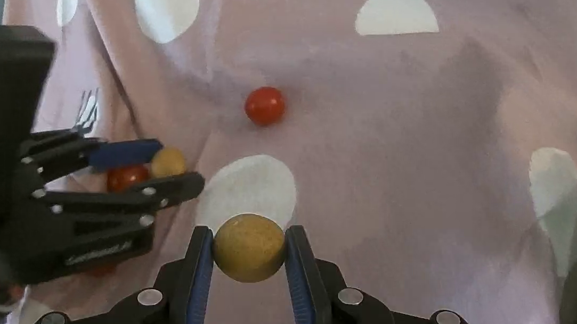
Would a camera move just long enough to touch the tomato at <264, 104> be too short to touch the yellow-green fruit at <249, 250>? Answer in JSON.
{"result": "no"}
Reading the photo as a north-up map, which of the yellow-green fruit at <249, 250> or the tomato at <264, 104> would you reach first when walking in from its northern edge? Answer in JSON.
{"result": "the tomato"}
